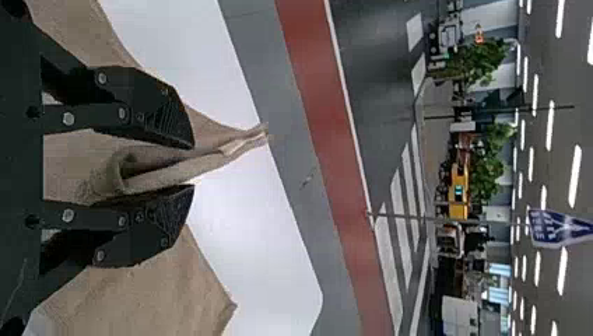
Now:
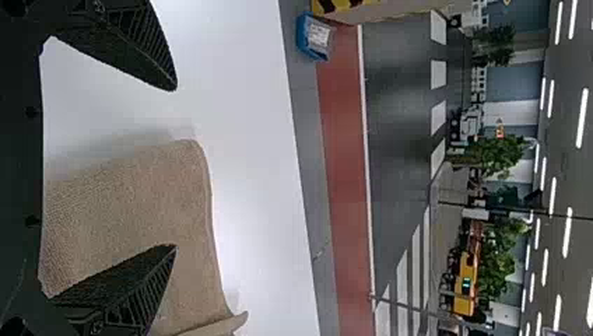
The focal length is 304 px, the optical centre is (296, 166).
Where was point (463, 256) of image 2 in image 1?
[454, 168]
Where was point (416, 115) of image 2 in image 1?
[390, 33]
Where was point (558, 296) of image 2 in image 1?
[543, 186]
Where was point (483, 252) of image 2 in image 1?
[472, 160]
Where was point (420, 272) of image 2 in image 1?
[414, 188]
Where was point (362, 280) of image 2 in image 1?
[357, 201]
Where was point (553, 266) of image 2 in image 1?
[538, 162]
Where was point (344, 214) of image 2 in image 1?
[329, 139]
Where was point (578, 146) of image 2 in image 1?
[558, 36]
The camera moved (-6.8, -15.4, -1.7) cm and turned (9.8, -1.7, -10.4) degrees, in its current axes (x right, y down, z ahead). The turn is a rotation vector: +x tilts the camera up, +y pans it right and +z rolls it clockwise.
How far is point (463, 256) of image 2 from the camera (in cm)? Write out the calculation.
In image 1: (454, 168)
Lens distortion: small
With the camera's turn undone = (454, 168) rotated by (-9.8, 1.7, 10.4) degrees = (462, 252)
Disparity in y = 252 - 256 = -4 px, too small to triangulate
Depth by eye ≈ 779.3 cm
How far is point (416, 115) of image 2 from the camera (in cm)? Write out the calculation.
In image 1: (390, 33)
Lens distortion: small
With the camera's turn undone = (390, 33) rotated by (-9.8, 1.7, 10.4) degrees = (412, 109)
Disparity in y = 109 - 115 = -6 px, too small to triangulate
Depth by eye ≈ 486.6 cm
